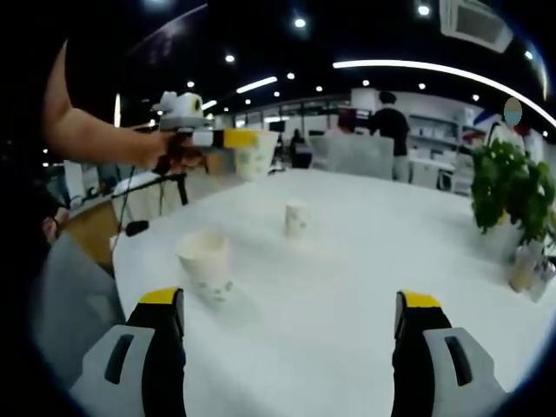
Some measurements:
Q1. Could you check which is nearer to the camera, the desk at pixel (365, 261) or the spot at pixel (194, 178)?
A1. the desk at pixel (365, 261)

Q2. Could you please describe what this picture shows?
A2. A wide-angle view from a gripper shows pale paper cups on a white table, with an arm reaching in from the left holding a yellow-tipped device by another cup, a green plant on the right, and a room with ceiling lights behind.

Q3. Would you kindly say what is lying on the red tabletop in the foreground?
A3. The tabletop is white, not red; paper cups stand on it.

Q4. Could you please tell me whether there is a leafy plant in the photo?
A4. Yes, on the right.

